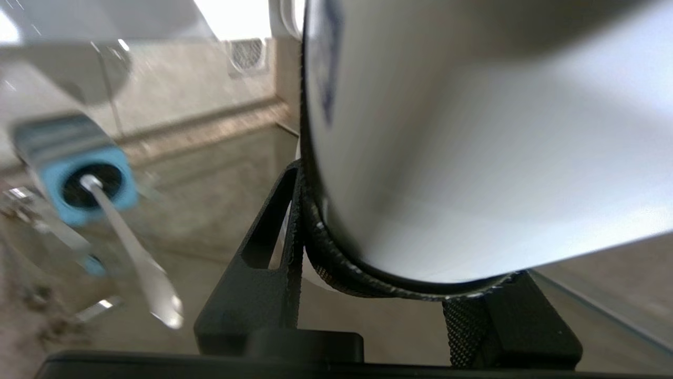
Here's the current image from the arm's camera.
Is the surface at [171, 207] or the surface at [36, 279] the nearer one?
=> The surface at [36, 279].
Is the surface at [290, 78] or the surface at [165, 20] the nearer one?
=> The surface at [165, 20].
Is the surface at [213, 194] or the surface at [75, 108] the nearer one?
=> The surface at [75, 108].
